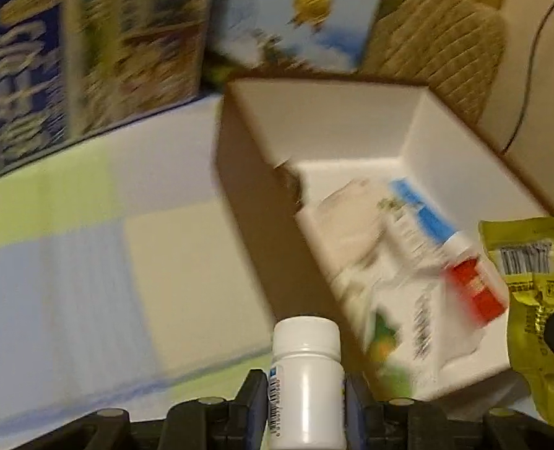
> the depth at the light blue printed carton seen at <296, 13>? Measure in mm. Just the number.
506
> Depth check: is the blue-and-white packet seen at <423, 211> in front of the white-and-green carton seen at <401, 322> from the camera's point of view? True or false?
false
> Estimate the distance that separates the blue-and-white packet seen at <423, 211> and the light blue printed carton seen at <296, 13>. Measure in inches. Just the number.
10.8
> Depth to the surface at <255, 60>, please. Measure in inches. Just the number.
22.3
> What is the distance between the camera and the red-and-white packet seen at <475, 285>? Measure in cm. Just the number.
40.3
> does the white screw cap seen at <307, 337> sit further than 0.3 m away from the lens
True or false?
false
